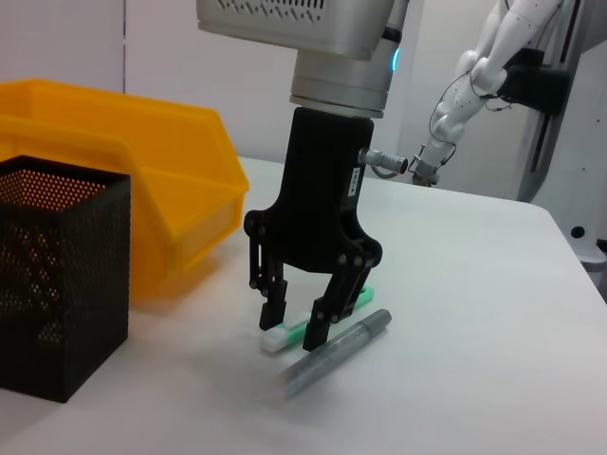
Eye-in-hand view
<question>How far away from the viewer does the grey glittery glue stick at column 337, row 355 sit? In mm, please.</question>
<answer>364 mm</answer>
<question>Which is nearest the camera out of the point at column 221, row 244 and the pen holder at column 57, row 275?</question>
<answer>the pen holder at column 57, row 275</answer>
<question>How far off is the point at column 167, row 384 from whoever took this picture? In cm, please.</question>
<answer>33.4 cm</answer>
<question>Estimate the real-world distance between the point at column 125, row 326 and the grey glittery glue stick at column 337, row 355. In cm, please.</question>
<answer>13.4 cm</answer>
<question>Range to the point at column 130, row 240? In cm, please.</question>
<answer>34.5 cm</answer>
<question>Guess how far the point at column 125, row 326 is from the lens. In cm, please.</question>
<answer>36.5 cm</answer>
